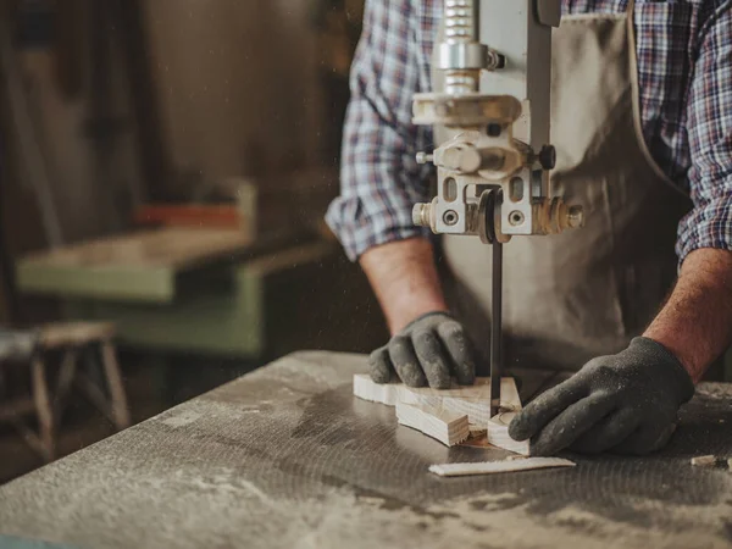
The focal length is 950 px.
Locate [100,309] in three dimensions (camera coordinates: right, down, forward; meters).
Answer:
(-1.12, 0.15, 4.00)

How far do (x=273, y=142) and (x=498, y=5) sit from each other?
14.7 ft

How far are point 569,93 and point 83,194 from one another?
3.60 meters

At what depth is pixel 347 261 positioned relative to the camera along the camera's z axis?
7.21ft

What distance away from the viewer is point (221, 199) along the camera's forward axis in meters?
4.86

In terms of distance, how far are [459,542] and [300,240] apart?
3637 millimetres

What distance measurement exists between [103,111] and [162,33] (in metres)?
0.57

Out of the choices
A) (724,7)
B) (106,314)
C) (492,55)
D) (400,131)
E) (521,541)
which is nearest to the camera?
(521,541)

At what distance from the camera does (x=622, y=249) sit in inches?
70.2

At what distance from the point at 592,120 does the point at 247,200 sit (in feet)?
8.79

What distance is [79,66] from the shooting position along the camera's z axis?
15.5 feet

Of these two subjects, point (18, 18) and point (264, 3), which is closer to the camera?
point (18, 18)

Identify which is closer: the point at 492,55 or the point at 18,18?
the point at 492,55

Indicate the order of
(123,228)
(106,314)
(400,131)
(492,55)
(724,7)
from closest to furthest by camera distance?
(492,55) < (724,7) < (400,131) < (106,314) < (123,228)

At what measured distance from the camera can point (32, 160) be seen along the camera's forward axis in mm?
4441

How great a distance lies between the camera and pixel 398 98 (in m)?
1.84

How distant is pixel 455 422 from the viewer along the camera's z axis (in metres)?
1.25

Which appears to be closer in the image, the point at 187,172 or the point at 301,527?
the point at 301,527

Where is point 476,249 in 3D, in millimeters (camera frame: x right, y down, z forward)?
(212, -48, 1821)

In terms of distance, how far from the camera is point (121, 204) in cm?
500

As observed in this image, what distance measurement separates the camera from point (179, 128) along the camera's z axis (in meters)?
5.18

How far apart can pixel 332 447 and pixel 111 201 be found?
157 inches

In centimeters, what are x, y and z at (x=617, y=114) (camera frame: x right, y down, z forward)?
(45, -29, 171)
